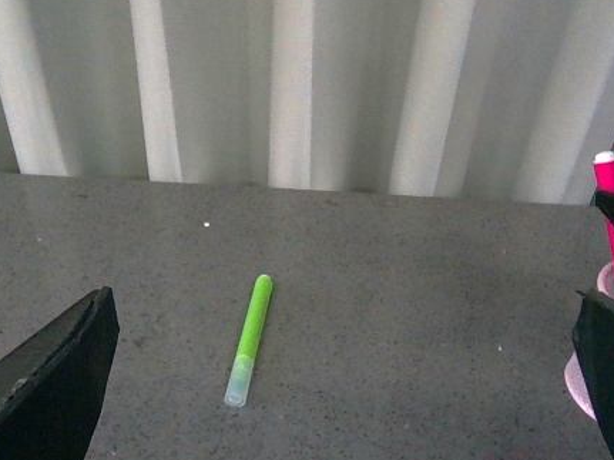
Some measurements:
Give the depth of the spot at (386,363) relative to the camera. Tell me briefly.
The z-distance from the camera to the spot at (386,363) is 46.2 centimeters.
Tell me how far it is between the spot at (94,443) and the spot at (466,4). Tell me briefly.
Measured in 3D, the distance from the spot at (94,443) to the spot at (466,4) is 48.6 centimeters.
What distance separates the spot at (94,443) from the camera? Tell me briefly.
The depth of the spot at (94,443) is 38.6 centimeters.
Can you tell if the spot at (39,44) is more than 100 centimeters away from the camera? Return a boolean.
False
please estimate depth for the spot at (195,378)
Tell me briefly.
The camera is separated from the spot at (195,378) by 43.8 centimeters.
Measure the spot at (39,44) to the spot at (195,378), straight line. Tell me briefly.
The real-world distance between the spot at (39,44) and the spot at (195,378) is approximately 39.2 centimeters.
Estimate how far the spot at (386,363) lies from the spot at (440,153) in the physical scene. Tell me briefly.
A string stretched from the spot at (440,153) to the spot at (386,363) would measure 27.6 centimeters.
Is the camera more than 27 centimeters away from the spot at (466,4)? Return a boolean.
True
